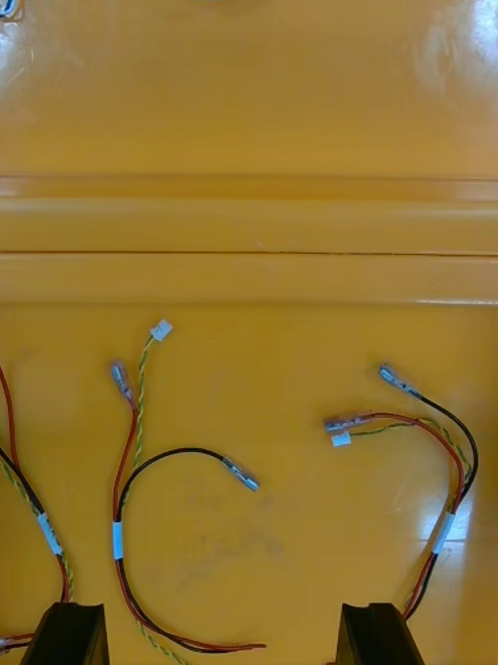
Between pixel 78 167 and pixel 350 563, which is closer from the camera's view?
pixel 78 167

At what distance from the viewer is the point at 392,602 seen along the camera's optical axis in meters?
0.277

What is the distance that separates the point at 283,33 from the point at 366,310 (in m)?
0.110

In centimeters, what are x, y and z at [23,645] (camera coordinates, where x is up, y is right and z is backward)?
(-17.7, -12.7, -27.6)

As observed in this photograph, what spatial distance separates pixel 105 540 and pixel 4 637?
0.092 metres

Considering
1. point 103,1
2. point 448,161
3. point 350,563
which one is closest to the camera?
point 103,1

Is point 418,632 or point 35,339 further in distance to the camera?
point 418,632

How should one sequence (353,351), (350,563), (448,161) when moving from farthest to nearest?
1. (350,563)
2. (353,351)
3. (448,161)

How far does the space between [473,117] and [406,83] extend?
0.029 meters

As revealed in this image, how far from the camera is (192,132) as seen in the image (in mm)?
203

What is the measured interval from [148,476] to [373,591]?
138 mm

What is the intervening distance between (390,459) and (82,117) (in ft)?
0.655

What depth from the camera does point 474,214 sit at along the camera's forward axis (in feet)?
0.498

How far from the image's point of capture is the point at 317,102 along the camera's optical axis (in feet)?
0.662

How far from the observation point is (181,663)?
284 mm

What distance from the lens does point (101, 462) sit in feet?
0.800

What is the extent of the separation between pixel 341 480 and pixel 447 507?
5.6 cm

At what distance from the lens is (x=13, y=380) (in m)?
0.230

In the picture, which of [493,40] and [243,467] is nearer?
[493,40]

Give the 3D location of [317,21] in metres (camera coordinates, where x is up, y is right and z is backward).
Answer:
(0.111, 0.024, -0.194)

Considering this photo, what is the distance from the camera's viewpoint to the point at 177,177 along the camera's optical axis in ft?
0.680

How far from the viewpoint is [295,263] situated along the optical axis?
15.5 cm

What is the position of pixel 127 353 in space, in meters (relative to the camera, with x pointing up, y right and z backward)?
(-0.010, -0.054, -0.229)
